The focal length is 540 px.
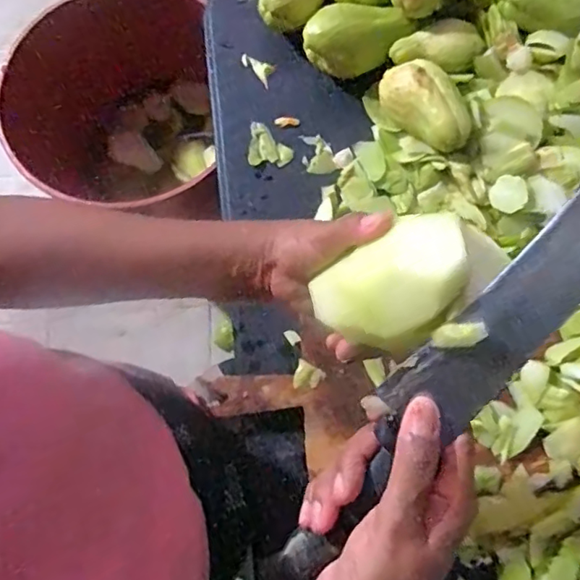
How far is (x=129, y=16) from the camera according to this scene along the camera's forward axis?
1076 mm

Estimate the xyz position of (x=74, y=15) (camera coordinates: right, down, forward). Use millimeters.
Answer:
(-413, -533, 1053)

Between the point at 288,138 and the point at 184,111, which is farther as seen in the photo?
the point at 184,111

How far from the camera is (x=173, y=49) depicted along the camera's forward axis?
1.15m

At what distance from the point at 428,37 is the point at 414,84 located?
8.4 cm

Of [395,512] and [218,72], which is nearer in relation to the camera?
[395,512]

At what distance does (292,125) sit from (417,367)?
49.6cm

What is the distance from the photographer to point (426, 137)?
0.61m

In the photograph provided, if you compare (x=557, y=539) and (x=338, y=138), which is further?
(x=338, y=138)

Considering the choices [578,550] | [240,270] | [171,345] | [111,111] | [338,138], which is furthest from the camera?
[171,345]

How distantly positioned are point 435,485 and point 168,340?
1.23 m

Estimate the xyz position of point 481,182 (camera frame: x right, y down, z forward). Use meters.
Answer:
(0.224, -0.126, 0.610)

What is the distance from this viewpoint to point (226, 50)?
0.73m

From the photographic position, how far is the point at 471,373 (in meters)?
0.27

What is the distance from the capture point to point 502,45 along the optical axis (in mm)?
618

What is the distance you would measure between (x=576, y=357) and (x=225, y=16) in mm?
625

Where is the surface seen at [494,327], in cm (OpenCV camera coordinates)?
(10.0, 1.8, 26.0)

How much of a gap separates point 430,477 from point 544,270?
113 millimetres

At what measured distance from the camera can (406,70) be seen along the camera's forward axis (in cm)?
60.9

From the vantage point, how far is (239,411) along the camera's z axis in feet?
2.01

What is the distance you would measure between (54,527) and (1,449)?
4.2 cm

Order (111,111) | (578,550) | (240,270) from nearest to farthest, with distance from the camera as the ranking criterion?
(240,270), (578,550), (111,111)

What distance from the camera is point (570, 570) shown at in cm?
55.8
